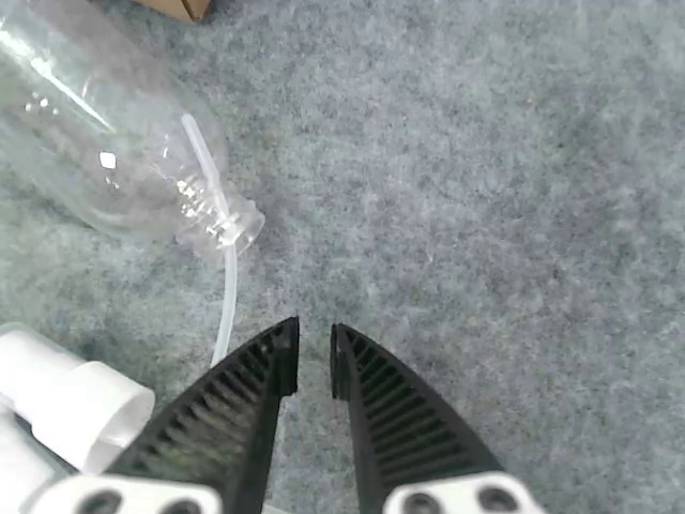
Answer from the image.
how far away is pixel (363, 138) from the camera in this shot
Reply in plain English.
Pixel (363, 138) lies at roughly 0.147 meters from the camera.
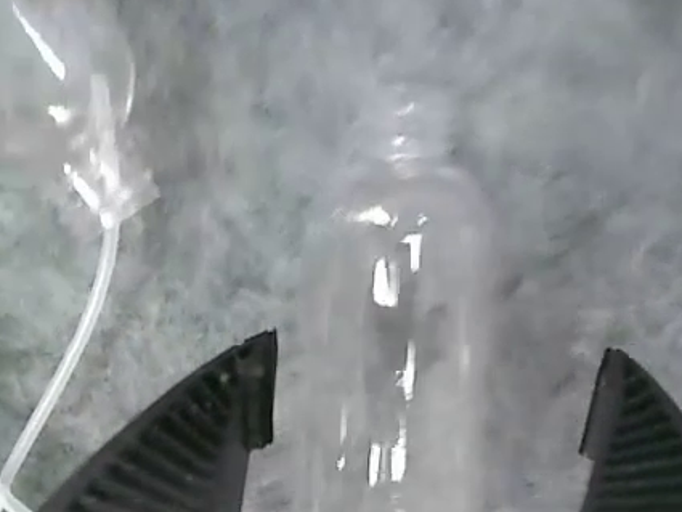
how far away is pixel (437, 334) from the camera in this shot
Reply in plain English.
Pixel (437, 334) lies at roughly 0.178 meters from the camera.
